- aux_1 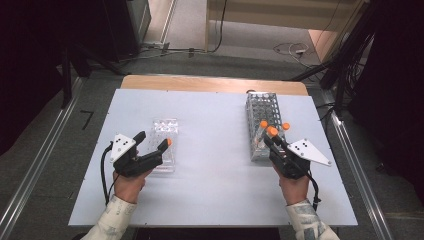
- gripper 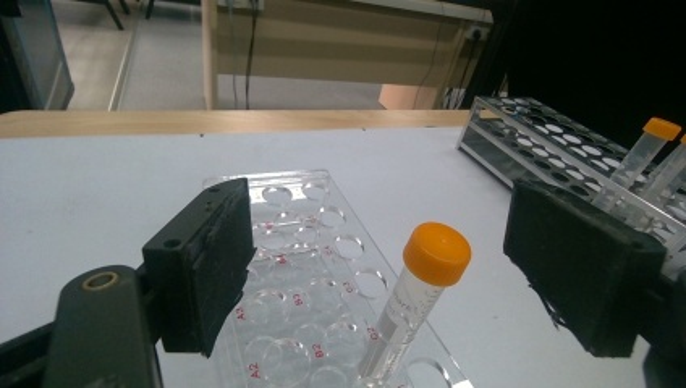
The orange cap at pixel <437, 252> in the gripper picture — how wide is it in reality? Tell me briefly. Something like 0.020 m.
